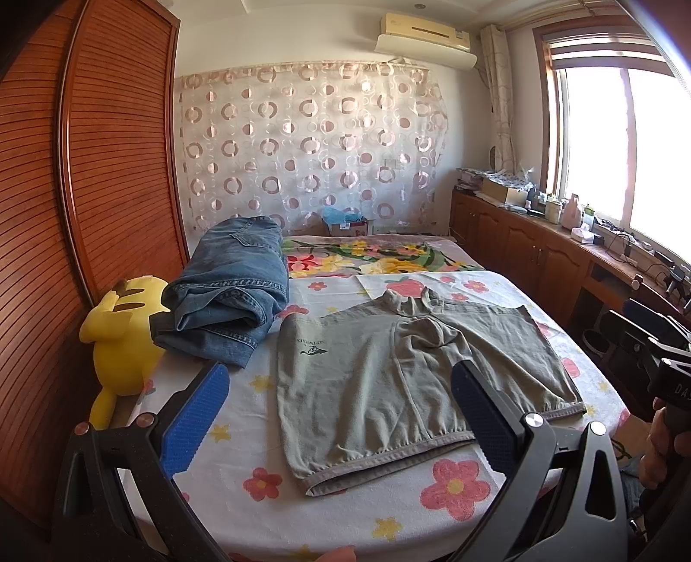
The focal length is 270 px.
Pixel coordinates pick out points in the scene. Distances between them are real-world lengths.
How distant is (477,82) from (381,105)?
1.03m

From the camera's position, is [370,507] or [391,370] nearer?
[370,507]

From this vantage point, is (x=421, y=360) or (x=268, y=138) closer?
(x=421, y=360)

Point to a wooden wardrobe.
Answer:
(87, 172)

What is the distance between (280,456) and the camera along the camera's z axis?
0.22m

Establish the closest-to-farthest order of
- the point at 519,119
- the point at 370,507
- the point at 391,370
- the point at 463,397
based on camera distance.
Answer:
the point at 463,397, the point at 370,507, the point at 391,370, the point at 519,119

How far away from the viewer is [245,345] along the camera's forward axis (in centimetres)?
32.8

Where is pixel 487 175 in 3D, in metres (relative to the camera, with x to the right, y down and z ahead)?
(1.182, -0.921, 1.742)

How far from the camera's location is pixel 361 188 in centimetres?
209.0

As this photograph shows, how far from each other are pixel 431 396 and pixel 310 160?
2.05 meters

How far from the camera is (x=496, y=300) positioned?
459 millimetres

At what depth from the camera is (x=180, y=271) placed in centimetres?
118.8

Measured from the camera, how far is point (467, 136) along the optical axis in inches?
75.21

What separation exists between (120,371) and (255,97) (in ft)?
6.83

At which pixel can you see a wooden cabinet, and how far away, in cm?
(535, 245), 129.2 cm

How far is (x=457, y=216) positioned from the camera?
2148 mm

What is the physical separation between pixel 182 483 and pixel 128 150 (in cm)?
106.8

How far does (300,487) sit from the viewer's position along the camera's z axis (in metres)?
0.19

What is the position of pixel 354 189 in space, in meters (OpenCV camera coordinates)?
(0.130, -0.839, 2.089)

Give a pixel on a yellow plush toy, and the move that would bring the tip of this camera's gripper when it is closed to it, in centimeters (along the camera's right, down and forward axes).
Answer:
(121, 337), offset (-45.6, 6.2, 28.7)
